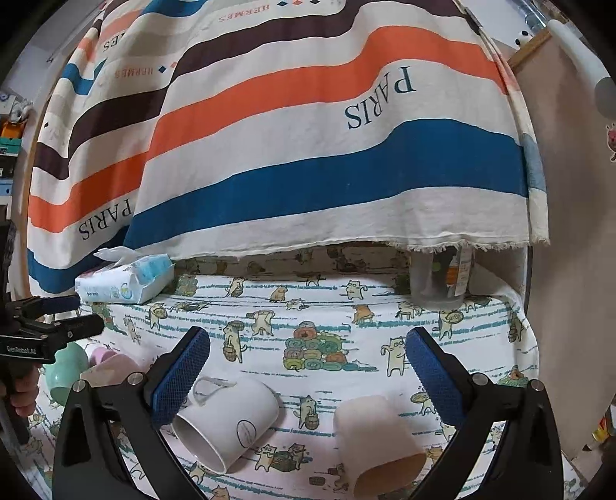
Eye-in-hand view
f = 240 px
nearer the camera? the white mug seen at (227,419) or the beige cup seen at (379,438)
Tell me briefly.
The beige cup, I think.
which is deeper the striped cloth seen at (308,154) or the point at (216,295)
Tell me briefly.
Farther: the point at (216,295)
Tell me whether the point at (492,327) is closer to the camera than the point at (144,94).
yes
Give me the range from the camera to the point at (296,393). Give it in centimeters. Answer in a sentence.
I'd say 26.9 centimetres.
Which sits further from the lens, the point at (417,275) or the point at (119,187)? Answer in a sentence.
My answer is the point at (119,187).
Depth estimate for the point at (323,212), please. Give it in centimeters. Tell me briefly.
Maybe 29.0 centimetres.
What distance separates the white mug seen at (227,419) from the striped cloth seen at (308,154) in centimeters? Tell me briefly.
Estimated: 31.5 centimetres.
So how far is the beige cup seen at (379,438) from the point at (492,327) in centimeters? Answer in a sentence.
I get 21.4 centimetres.
